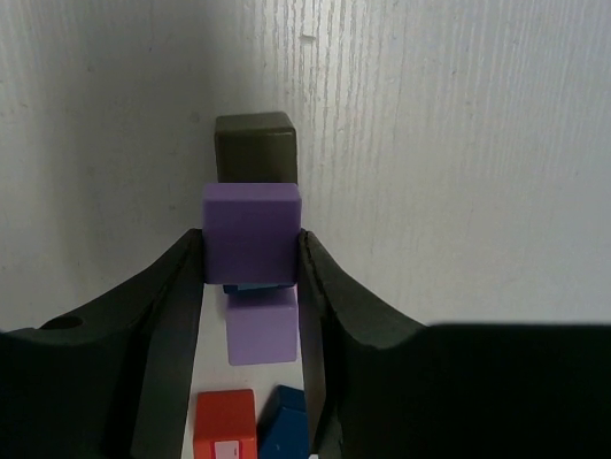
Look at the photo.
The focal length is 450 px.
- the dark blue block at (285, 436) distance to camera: 23.2 cm
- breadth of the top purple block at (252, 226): 2.9 cm
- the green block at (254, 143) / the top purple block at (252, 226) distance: 3.4 cm
